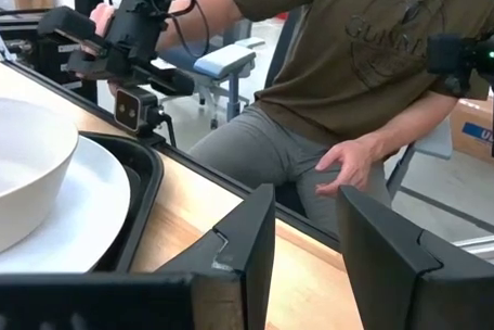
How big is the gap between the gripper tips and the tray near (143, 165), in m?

About 0.286 metres.

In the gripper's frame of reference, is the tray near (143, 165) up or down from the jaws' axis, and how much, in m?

0.093 metres down.

